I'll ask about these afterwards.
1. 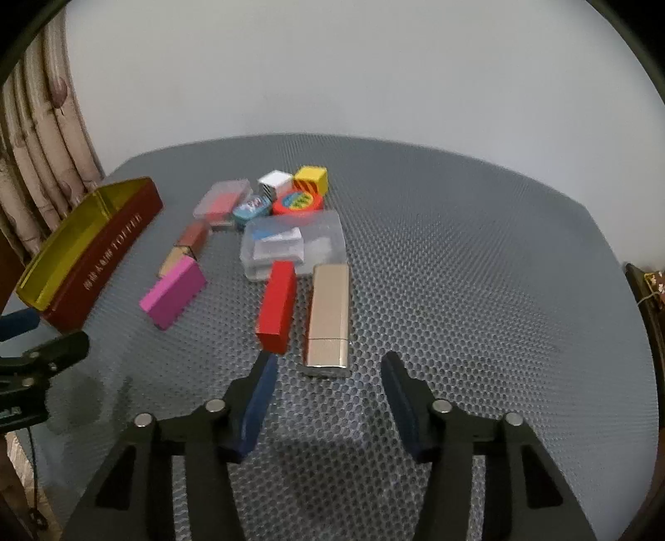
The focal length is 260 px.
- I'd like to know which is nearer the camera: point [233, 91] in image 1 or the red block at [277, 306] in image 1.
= red block at [277, 306] in image 1
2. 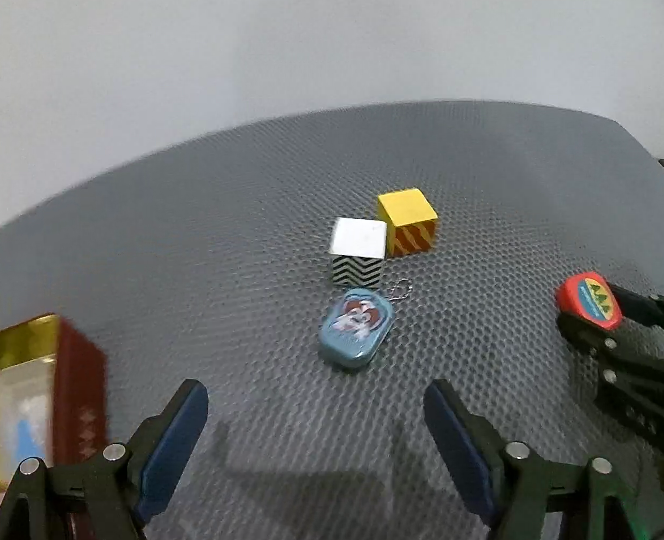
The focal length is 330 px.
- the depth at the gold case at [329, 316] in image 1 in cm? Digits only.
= 18.3
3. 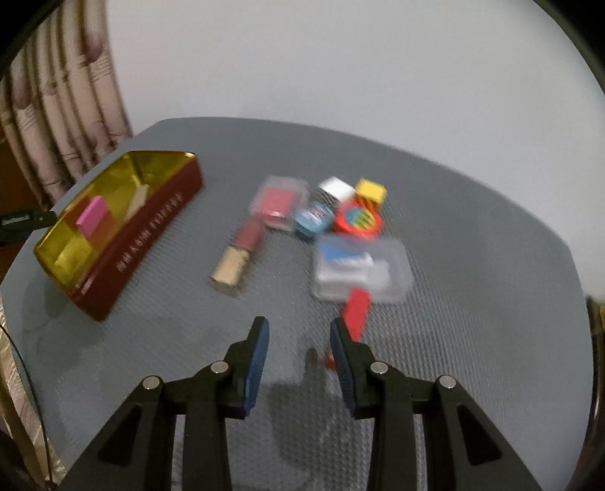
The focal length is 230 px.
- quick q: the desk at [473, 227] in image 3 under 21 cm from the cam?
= no
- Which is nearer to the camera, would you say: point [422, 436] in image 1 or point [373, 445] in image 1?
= point [422, 436] in image 1
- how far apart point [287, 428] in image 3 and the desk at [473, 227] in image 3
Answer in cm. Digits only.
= 35.2
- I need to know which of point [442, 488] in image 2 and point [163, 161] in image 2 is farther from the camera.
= point [163, 161] in image 2
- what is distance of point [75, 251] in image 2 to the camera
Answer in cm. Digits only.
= 23.5
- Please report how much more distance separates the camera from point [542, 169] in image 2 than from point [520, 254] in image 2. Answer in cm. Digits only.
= 6.2
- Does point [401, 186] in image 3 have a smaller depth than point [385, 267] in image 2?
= no
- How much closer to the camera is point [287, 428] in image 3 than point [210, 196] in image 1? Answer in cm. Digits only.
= 12.1
